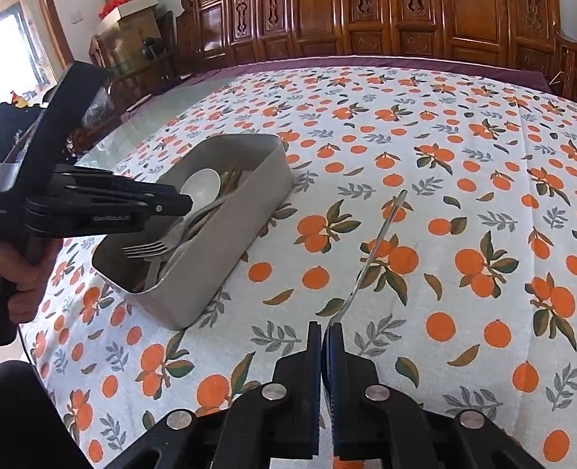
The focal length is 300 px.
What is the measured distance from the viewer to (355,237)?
0.252 metres

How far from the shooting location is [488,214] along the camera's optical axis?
23.1 centimetres

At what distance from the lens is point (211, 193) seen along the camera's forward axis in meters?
0.322

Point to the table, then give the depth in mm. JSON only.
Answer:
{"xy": [498, 162], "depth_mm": 277}

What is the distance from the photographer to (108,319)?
0.858 feet

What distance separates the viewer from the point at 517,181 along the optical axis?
250 mm

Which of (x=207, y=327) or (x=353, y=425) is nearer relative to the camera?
(x=353, y=425)

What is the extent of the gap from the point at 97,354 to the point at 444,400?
0.295m

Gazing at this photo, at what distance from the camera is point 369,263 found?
0.230m

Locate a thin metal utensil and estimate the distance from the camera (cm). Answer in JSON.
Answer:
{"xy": [373, 250], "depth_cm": 23.6}

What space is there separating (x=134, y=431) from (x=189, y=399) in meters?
0.060

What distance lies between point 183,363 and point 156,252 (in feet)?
0.369

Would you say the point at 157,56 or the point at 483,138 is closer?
the point at 483,138

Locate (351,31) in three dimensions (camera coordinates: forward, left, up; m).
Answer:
(1.111, -0.248, 0.916)

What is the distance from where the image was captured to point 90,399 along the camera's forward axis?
0.200 meters

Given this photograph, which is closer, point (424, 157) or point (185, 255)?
point (185, 255)

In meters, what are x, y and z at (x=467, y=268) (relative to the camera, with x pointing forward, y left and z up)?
(0.200, -0.135, -0.024)

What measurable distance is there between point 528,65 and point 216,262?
127.5cm

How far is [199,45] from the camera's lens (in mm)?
1622
